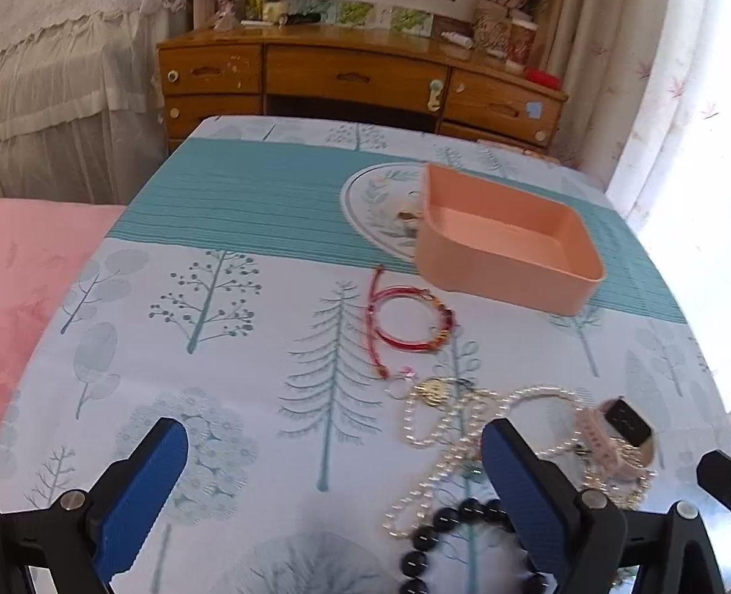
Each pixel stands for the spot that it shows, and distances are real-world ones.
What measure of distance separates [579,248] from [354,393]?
0.277 m

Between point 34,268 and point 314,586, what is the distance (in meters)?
0.584

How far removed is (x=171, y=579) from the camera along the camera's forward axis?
134 millimetres

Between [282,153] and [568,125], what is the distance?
3.003 feet

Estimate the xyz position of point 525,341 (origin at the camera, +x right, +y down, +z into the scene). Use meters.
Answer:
(0.129, 0.034, 0.282)

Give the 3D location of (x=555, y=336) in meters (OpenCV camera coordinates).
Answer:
(0.162, 0.032, 0.290)

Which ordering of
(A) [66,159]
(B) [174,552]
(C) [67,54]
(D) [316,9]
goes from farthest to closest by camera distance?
1. (D) [316,9]
2. (A) [66,159]
3. (C) [67,54]
4. (B) [174,552]

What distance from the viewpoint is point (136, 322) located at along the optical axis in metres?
0.242

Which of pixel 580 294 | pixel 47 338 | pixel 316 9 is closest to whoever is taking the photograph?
pixel 47 338

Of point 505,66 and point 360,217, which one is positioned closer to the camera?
point 360,217

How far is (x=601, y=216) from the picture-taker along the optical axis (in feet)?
1.527

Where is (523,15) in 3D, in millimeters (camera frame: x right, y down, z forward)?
(596, -1019, 989)

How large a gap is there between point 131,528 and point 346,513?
5.51 inches

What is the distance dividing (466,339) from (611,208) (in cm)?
42.9

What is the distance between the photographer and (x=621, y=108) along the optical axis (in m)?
0.667

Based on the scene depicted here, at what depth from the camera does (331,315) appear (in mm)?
273

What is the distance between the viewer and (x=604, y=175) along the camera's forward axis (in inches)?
30.14

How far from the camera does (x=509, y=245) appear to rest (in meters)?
0.366

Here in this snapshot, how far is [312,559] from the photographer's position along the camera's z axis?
15.9 cm

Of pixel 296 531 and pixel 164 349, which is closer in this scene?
pixel 296 531

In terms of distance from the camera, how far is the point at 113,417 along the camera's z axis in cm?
19.0

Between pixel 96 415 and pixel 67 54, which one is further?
pixel 67 54

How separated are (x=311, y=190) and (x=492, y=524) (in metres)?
0.345
